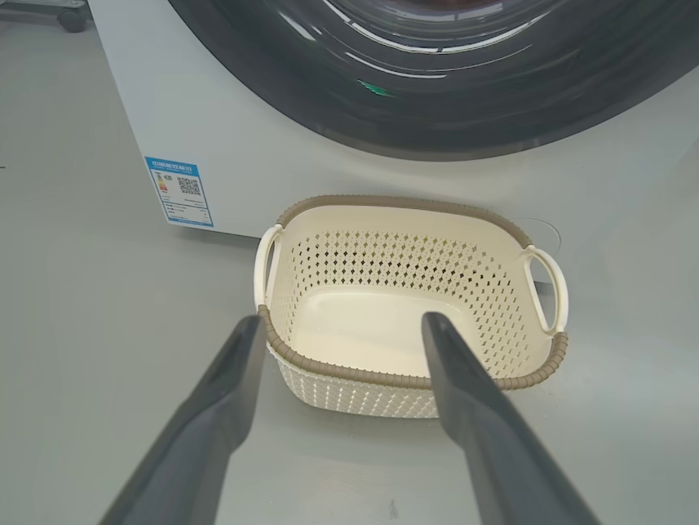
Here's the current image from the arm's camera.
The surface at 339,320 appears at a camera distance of 47.1 cm.
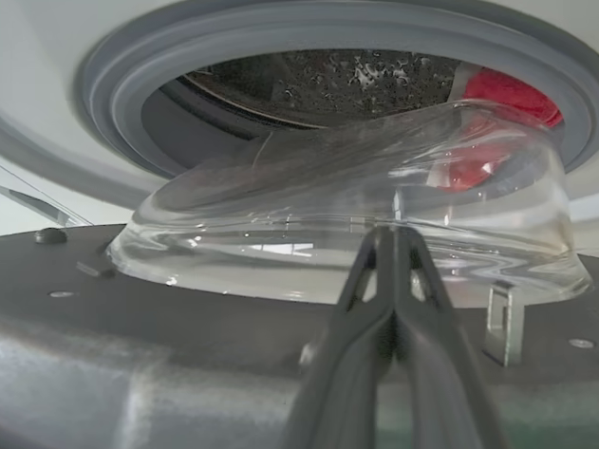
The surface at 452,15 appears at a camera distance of 15.8 cm.
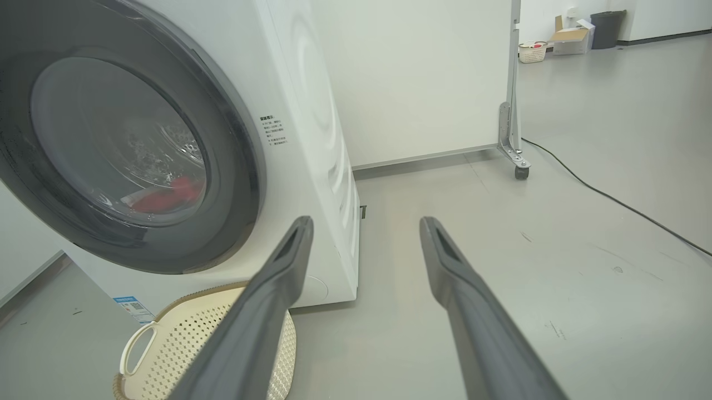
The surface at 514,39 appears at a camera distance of 83.3 cm.
